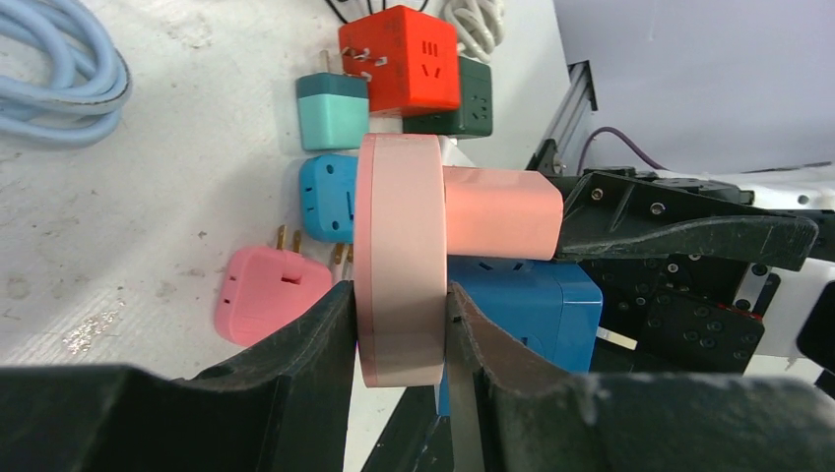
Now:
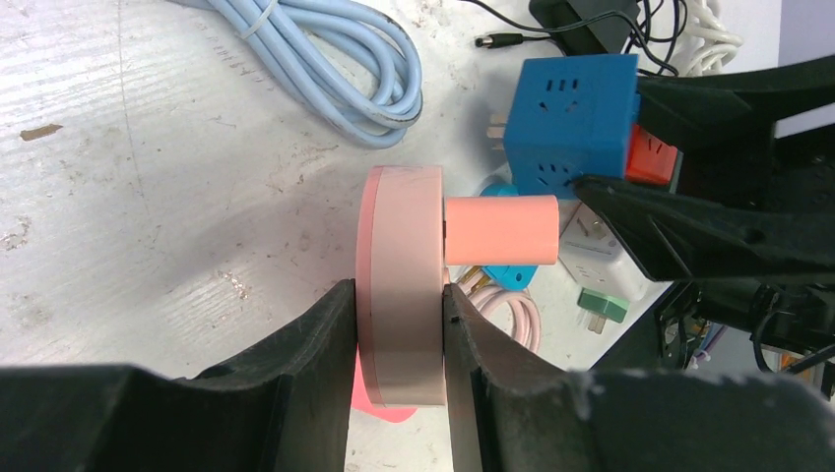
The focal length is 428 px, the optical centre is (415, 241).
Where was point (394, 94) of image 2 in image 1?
[83, 71]
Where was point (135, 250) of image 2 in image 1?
out of view
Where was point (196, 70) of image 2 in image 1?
out of view
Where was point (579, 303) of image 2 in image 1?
hidden
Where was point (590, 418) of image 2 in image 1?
on the gripper
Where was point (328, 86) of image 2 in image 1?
out of view
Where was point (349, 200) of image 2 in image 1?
[70, 217]
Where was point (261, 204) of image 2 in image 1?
out of view
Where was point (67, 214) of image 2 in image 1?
out of view
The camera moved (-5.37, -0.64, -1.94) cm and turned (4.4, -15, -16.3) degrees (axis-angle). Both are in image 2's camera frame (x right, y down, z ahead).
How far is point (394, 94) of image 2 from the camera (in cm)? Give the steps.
In image 1: (83, 71)
Lens distortion: small
Corrected for the turn = (83, 71) rotated by (-4.4, 15, 16.3) degrees = (285, 69)
Parallax in x = 285 - 394 = -109 px
Pixels from centre = 285 - 415 = -130 px
Depth = (focal length · move right - pixels from centre · move ahead) / parallax = (428 · (-5.37) - (-130) · (-1.94)) / (-109) = (-2298.36 - 252.2) / (-109) = -2550.56 / (-109) = 23.4 cm
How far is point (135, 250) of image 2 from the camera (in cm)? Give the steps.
In image 1: out of view, so can't triangulate
Depth ≈ 18.0 cm
